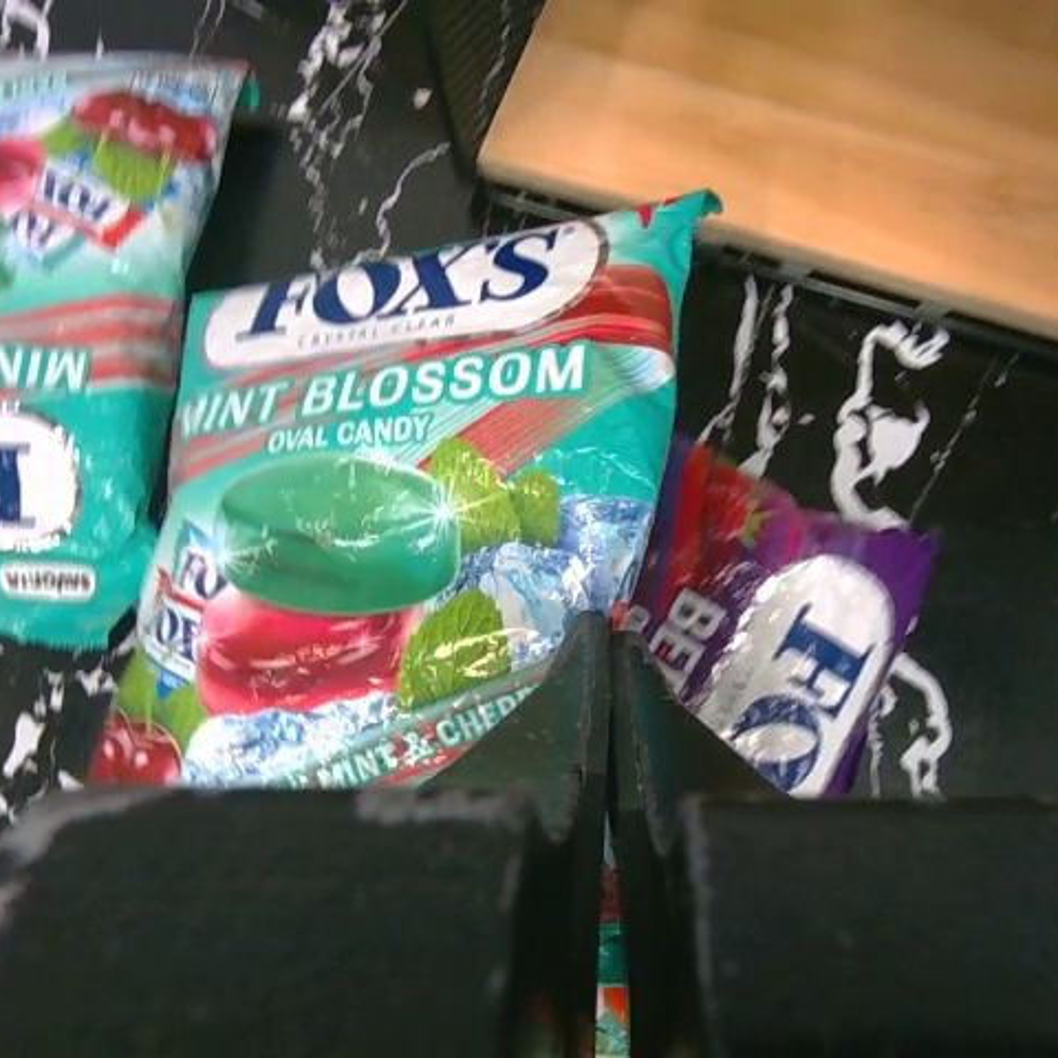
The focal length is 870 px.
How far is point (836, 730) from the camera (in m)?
0.18
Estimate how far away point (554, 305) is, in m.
0.17
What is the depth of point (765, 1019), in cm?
3.4
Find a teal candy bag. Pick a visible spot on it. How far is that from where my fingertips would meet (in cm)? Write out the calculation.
Where the fingertips would meet: at (611, 651), depth ≈ 14.9 cm
Teal candy bag: at (62, 175), depth ≈ 21.9 cm
Ahead = object depth − fingertip depth = 21.9 − 14.9 = 7.0 cm
Right of the fingertips ≈ -14.1 cm
Down from the fingertips ≈ -11.2 cm
Distance = √(ahead² + right² + down²) = √(7.0² + (-14.1)² + (-11.2)²) = 19.3 cm
